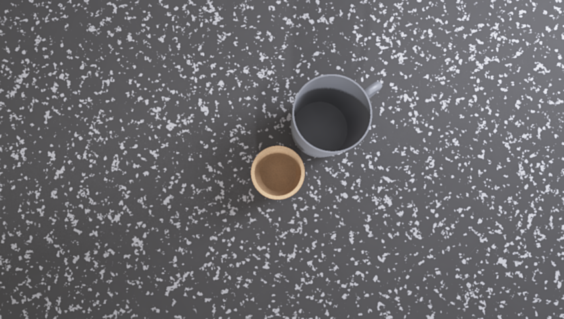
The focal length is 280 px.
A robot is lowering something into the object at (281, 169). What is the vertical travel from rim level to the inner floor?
4.7 cm
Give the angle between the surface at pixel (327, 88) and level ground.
89 degrees
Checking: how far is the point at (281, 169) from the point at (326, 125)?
9.3 cm
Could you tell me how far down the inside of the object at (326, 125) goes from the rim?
10.1 cm
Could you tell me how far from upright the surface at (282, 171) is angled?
90 degrees
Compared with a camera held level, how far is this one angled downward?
86 degrees
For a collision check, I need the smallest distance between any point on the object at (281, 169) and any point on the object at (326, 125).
1.1 cm
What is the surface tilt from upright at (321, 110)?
90 degrees
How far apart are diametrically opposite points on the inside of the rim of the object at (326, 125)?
8.6 cm
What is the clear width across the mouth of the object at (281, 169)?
6.0 cm
